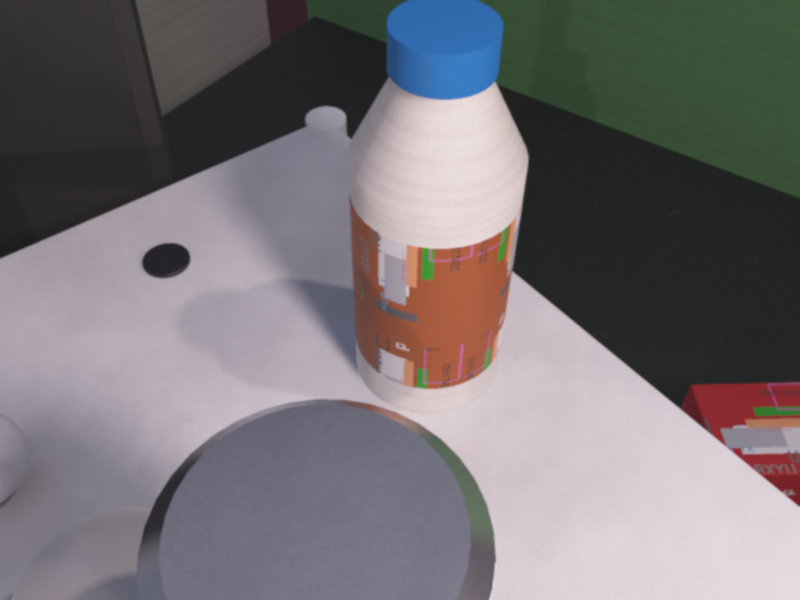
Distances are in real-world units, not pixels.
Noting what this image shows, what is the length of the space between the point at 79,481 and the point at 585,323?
22.00 inches

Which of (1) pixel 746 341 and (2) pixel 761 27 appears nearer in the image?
(1) pixel 746 341

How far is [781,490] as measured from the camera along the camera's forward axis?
0.494 meters

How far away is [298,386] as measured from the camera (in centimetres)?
30.9

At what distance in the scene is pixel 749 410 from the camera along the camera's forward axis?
511mm

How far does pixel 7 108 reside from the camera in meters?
0.389

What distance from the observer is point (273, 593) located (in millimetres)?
118

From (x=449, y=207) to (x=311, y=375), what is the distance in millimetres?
107

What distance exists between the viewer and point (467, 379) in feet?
0.958

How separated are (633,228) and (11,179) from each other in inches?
23.96

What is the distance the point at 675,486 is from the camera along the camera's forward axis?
283mm

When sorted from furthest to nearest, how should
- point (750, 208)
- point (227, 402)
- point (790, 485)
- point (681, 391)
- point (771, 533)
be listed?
point (750, 208) → point (681, 391) → point (790, 485) → point (227, 402) → point (771, 533)

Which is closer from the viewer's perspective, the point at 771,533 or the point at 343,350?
the point at 771,533

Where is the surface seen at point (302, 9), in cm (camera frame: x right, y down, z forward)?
(-32.2, -96.0, 282.4)

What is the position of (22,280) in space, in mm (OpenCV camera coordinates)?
(-152, -8, 344)

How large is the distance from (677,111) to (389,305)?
739mm

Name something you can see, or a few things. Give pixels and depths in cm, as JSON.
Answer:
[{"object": "bottle", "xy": [435, 210], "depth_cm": 23.2}]

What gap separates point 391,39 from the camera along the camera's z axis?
21.7cm
